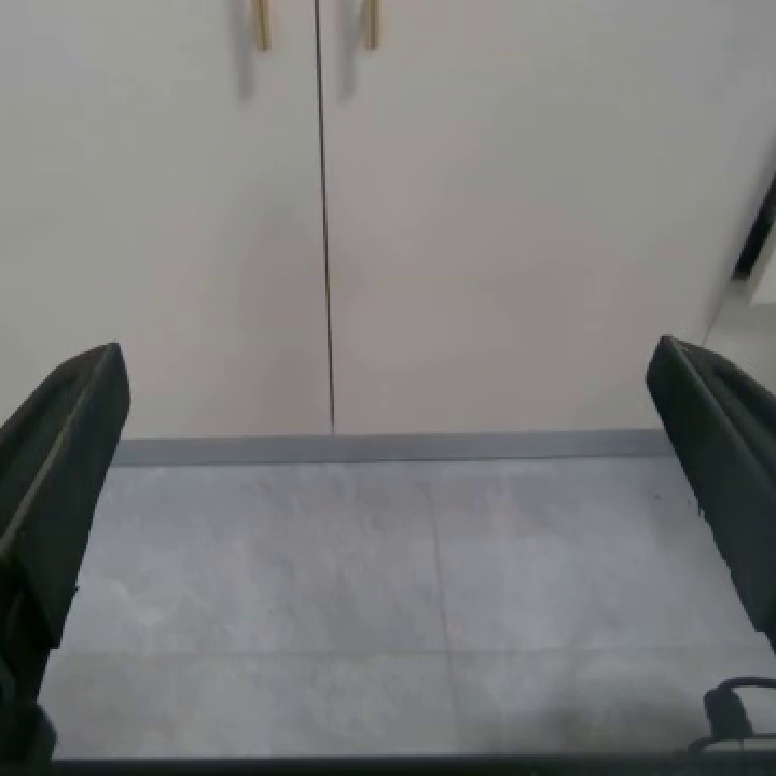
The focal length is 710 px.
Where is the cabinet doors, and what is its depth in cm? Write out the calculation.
Pixel: (518, 195)
Opposite edges: (328, 216), (751, 216)
Apparent size = 751 - 328 = 423 px
Physical size ≈ 39.2 cm
Depth = focal length × physical size / apparent size = 710 × 39.2 / 423 = 65.8 cm
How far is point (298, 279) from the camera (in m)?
0.700
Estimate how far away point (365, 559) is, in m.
0.877
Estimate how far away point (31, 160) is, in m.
0.606
